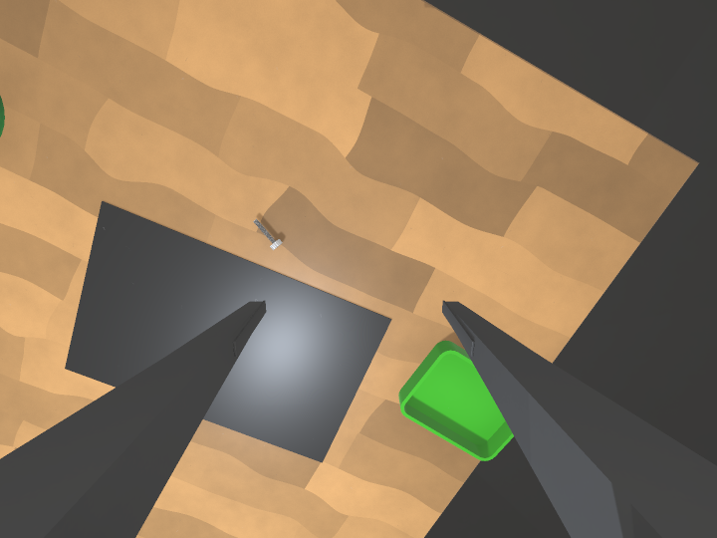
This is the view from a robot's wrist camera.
Which is nearer to the camera, would you say: the tray near <455, 403> or the surface at <691, 404>? Answer in a sentence.
Answer:
The nearer one is the tray near <455, 403>.
Where along the depth axis is the bolt near <268, 235>, counting from the camera? Answer in a sentence.
Answer:
The camera is 322 mm from the bolt near <268, 235>.
Give me the range from the camera to the surface at <345, 210>. Answer in a sentence.
Answer:
The surface at <345, 210> sits about 322 mm away.
